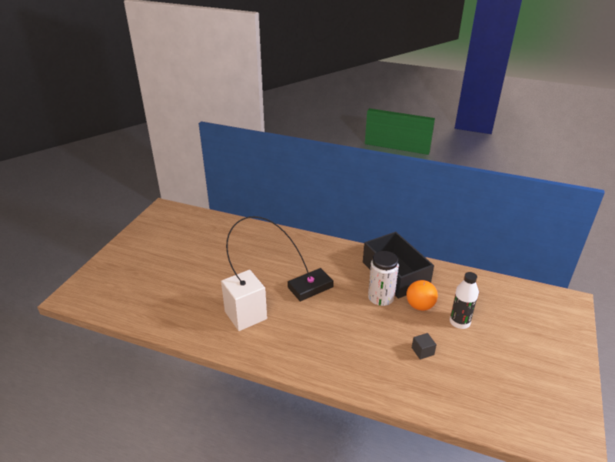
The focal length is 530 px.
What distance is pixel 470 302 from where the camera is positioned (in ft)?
4.276

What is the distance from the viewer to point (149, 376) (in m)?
2.342

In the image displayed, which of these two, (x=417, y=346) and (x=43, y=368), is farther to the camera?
(x=43, y=368)

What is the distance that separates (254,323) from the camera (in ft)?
4.463

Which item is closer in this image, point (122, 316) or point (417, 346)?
point (417, 346)

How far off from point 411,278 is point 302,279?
0.295 meters

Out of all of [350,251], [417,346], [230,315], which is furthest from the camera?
[350,251]

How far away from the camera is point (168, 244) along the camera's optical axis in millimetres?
1637

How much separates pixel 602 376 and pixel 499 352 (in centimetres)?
139.0

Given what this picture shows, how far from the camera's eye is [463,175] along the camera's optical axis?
1.758 metres

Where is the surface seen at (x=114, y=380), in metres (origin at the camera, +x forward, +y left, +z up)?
(2.325, 0.841, -0.653)

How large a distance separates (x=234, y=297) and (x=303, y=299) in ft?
0.727

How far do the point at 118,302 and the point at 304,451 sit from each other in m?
1.037

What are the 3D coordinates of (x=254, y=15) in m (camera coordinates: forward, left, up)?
(2.477, 0.245, 1.000)

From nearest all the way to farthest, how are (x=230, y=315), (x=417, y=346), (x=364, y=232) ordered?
(x=417, y=346), (x=230, y=315), (x=364, y=232)

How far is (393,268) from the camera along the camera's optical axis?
4.423 feet

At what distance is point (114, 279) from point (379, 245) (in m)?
0.765

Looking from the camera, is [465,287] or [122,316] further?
[122,316]

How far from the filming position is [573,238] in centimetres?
174.4

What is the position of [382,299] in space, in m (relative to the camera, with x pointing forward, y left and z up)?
(1.402, -0.197, -0.181)

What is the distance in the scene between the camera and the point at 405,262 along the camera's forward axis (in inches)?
61.40

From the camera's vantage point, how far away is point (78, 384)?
2.308 metres

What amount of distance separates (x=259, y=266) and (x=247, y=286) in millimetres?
235
